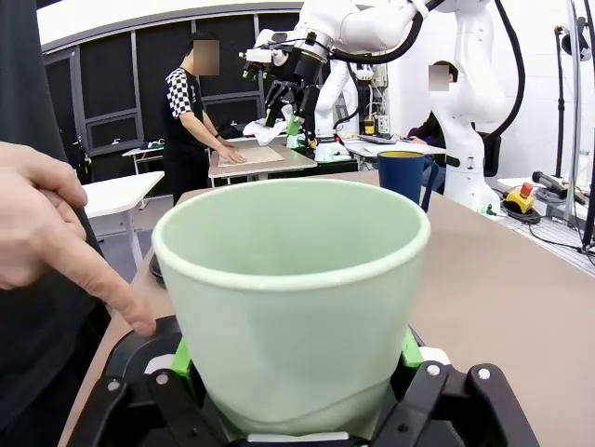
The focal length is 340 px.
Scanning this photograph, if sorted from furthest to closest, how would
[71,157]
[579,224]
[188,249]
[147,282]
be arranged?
[71,157], [579,224], [147,282], [188,249]

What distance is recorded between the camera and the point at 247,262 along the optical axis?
0.458 feet

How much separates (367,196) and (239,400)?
0.084m

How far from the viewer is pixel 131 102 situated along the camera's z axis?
13.027ft

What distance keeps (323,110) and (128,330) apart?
168.7 cm

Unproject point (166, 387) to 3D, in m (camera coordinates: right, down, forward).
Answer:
(-0.040, 0.049, 0.090)

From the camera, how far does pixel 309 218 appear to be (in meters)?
0.139

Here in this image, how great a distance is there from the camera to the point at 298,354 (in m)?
0.075

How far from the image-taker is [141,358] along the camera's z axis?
0.861 ft

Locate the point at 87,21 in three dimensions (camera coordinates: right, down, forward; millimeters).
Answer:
(-2843, -2815, 3314)

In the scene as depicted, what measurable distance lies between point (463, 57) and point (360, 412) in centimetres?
92.1

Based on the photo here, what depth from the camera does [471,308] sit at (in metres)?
0.303

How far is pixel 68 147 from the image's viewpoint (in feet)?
12.722

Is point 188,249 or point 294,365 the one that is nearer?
point 294,365

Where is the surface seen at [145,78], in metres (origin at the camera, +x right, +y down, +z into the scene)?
(-2.033, -2.018, 3.902)

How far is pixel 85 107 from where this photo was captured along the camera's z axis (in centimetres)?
381.0

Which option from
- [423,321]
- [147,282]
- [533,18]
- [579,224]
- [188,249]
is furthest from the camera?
[533,18]

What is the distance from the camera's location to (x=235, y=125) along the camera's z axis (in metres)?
3.979

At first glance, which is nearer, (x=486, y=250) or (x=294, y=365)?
(x=294, y=365)

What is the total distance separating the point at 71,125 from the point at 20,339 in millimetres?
4832

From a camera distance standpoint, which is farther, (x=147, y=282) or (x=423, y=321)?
(x=147, y=282)

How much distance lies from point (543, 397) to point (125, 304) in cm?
28.9

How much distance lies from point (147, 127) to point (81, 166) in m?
1.066
